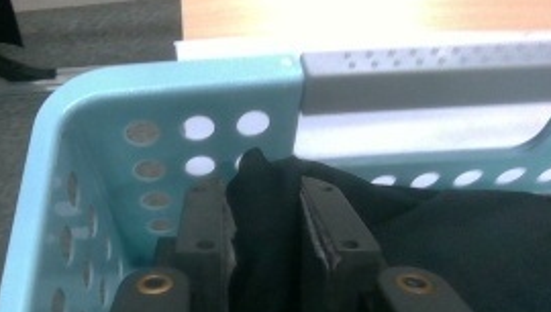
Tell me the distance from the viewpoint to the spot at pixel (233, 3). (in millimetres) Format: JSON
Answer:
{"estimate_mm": 312}
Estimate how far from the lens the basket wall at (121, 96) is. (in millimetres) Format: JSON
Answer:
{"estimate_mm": 110}
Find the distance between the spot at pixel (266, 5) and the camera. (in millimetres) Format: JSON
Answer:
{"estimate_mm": 314}
